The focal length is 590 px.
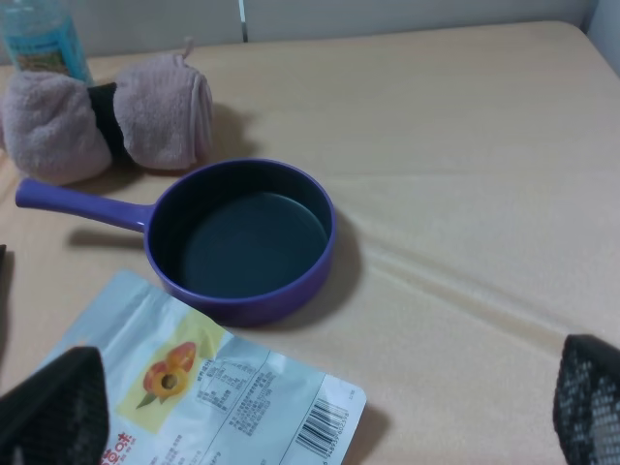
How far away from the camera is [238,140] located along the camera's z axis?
0.57 meters

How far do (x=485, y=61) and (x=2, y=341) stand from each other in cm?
53.6

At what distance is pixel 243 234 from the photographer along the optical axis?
48.5 centimetres

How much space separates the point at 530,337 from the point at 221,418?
22.1 centimetres

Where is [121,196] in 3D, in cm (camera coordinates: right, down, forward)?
(-16.7, -3.2, 51.8)

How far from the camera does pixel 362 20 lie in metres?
0.69

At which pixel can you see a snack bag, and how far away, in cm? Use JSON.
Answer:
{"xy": [195, 388], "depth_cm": 37.2}

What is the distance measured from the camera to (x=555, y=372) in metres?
0.40

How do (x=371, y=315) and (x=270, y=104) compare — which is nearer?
(x=371, y=315)

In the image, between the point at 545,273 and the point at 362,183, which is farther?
the point at 362,183

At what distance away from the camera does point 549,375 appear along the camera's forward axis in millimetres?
402

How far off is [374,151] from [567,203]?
0.568 ft

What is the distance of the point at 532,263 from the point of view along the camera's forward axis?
0.46 meters

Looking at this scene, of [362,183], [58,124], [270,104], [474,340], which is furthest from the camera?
[270,104]

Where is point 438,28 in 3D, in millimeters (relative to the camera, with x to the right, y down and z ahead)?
(150, -243, 707)

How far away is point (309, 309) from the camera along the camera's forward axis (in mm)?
438

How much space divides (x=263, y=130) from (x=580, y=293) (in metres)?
0.32

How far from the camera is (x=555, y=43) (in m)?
0.67
